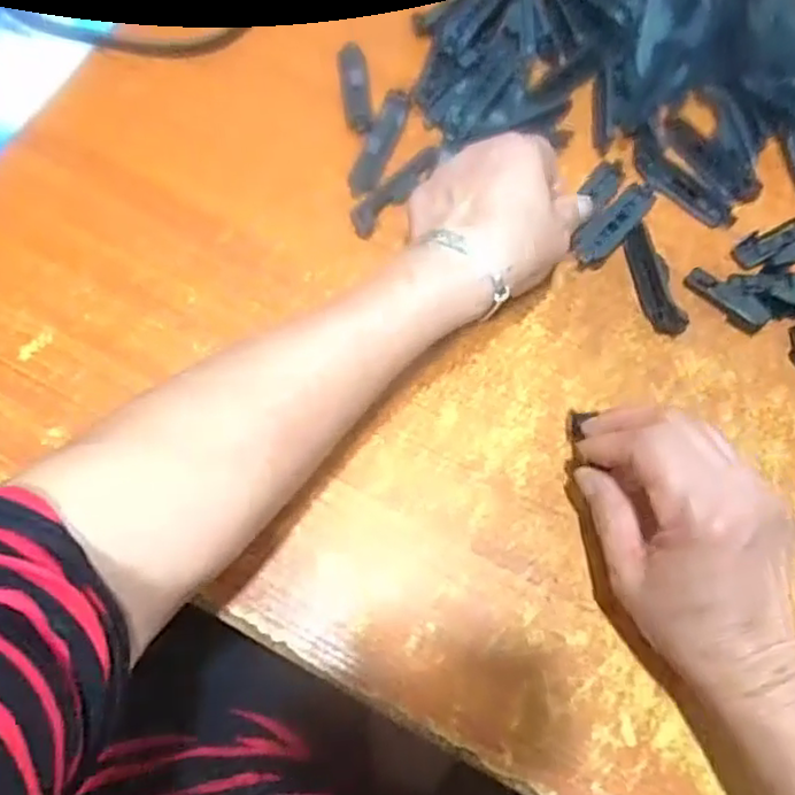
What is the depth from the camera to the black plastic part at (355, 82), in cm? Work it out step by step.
Edges: (349, 42), (360, 134)
Real size parallel to the image plane ≈ 6.0 cm
Size in pixels = sqrt((360 - 349)^2 + (134 - 42)^2) = 93 px
Focal length ≈ 760 px
Depth = focal length * real size / size in pixels = 760 * 6.0 / 93 = 49.0 cm
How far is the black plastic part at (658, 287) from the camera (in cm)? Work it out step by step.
Edges: (633, 229), (675, 336)
Real size parallel to the image plane ≈ 6.7 cm
Size in pixels = sqrt((675 - 633)^2 + (336 - 229)^2) = 115 px
Depth = focal length * real size / size in pixels = 760 * 6.7 / 115 = 44.3 cm
